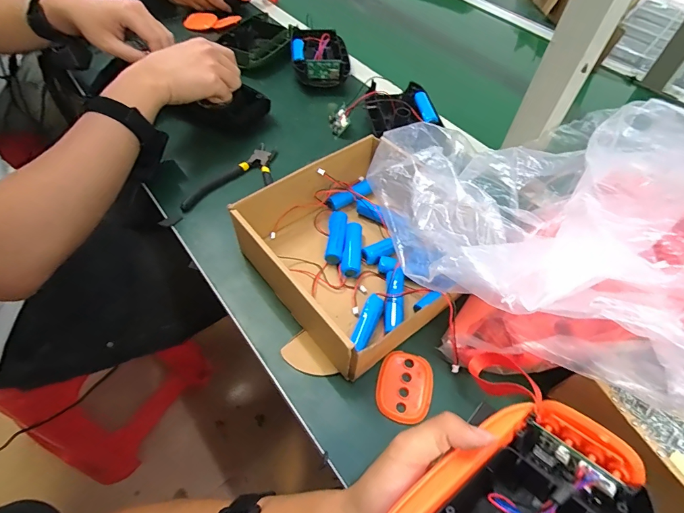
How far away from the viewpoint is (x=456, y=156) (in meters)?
0.430

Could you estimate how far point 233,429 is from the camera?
109.6 cm

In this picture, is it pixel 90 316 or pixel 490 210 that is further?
pixel 90 316

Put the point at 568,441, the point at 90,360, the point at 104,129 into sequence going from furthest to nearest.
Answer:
1. the point at 90,360
2. the point at 104,129
3. the point at 568,441

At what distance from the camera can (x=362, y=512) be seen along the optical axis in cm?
24.2

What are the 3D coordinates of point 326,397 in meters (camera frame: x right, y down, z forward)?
(-0.014, 0.124, 0.338)

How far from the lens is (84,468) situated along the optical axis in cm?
93.4

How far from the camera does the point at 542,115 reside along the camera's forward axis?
1.465 ft

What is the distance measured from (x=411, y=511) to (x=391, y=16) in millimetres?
1213

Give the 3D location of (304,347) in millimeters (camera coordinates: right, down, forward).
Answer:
(-36, 88, 368)

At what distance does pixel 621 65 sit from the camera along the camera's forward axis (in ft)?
2.513

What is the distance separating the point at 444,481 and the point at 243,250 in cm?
30.1

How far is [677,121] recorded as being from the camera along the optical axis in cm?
40.8

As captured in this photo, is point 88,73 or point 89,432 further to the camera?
point 89,432

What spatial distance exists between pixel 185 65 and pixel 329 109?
24.7 centimetres

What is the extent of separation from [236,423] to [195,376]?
179 millimetres

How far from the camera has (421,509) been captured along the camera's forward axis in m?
0.227

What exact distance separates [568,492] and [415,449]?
90 millimetres

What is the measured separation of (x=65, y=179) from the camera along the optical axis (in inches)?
15.33

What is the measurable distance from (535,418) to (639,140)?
1.038 feet

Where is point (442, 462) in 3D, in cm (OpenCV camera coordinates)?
(6.5, 13.3, 24.7)

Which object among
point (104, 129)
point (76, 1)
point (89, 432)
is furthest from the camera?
point (89, 432)
